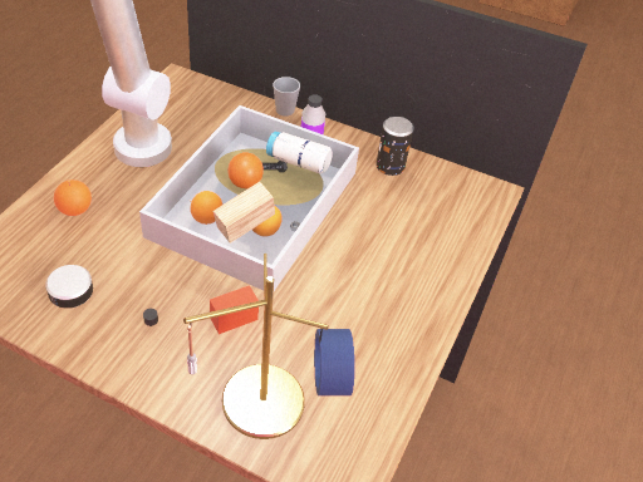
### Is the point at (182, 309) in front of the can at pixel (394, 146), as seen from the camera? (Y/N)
Y.

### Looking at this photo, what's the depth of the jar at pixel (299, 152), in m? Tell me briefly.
1.6 metres, roughly.

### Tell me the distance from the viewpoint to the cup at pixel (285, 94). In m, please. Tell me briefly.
Looks like 1.8 metres.

